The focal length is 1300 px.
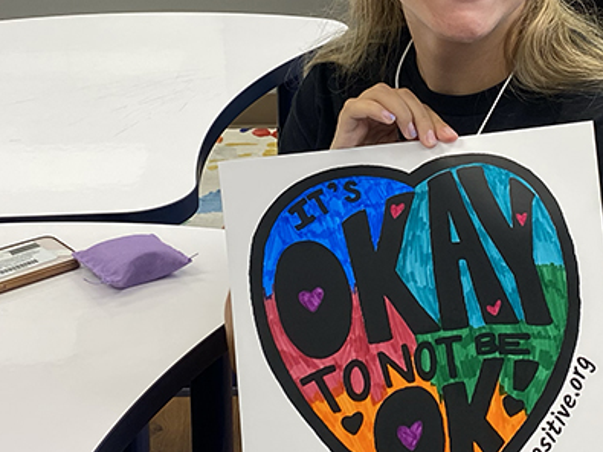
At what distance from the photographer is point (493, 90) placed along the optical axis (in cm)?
113

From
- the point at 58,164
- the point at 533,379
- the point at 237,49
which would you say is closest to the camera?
the point at 533,379

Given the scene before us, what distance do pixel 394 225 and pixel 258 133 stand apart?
2553mm

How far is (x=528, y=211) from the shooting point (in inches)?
39.0

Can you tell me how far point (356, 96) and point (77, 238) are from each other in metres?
0.33

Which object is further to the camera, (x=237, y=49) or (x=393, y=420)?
(x=237, y=49)

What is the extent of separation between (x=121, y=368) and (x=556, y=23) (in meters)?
0.47

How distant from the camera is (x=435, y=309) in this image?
99 cm

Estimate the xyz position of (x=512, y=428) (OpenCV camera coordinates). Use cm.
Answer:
(16, 15, 96)

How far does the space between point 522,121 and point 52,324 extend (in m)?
0.44

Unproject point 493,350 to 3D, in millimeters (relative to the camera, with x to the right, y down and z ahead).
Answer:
(145, 94, 978)

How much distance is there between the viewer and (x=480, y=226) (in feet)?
3.27

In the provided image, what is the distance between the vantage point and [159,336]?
1.12 metres

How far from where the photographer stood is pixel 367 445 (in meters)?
0.98

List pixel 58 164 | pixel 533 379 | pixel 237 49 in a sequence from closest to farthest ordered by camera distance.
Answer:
pixel 533 379, pixel 58 164, pixel 237 49

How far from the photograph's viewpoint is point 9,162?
4.90 ft

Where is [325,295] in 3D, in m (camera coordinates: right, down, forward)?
(0.02, 0.05, 1.01)

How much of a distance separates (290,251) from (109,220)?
390 millimetres

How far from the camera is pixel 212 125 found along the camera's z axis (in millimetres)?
1580

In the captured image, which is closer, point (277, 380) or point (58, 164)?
point (277, 380)

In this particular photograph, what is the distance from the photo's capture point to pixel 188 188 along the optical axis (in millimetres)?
1411

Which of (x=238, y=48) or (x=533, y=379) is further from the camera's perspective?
(x=238, y=48)

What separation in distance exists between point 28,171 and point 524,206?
0.67m
